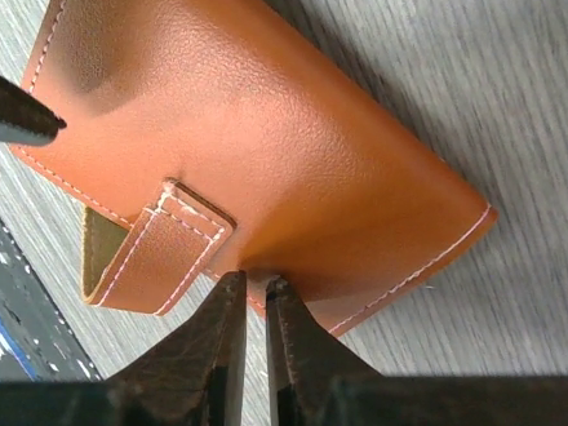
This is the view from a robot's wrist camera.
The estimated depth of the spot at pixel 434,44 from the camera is 11.2 centimeters.
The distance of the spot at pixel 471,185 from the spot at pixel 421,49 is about 3.1 centimeters.
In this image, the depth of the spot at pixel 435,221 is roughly 11.9 centimeters.
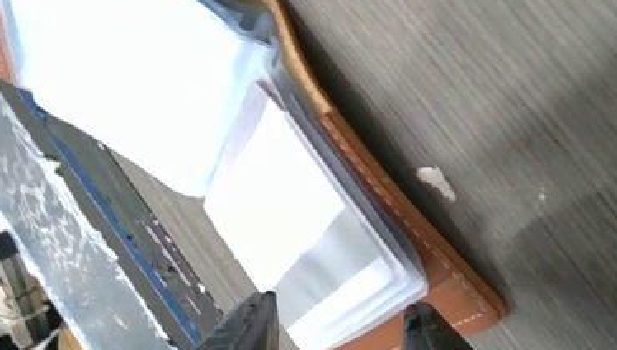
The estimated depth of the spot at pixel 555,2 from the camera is 10.2 centimeters.
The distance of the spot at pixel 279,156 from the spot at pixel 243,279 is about 11.6 centimeters.
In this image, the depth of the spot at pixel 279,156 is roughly 16.7 centimeters.
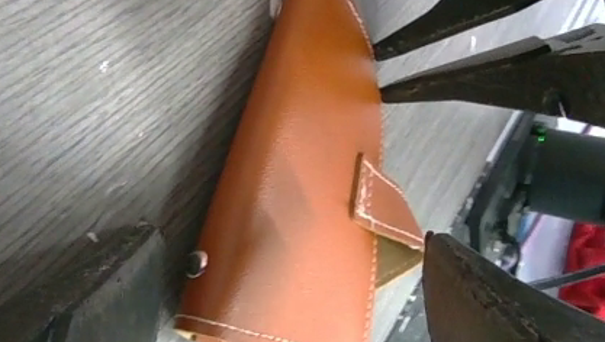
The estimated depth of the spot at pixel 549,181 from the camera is 43.2 centimeters.
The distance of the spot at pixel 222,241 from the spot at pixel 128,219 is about 2.3 centimeters.
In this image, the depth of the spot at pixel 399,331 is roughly 32.5 centimeters.
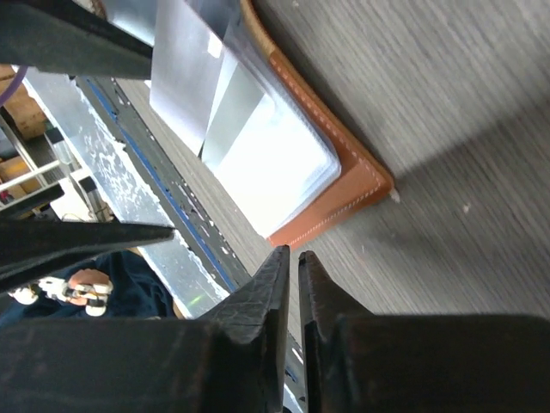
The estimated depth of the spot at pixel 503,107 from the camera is 7.7 centimeters.
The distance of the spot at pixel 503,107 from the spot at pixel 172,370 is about 8.2 centimeters.
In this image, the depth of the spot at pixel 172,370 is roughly 3.2 centimeters.
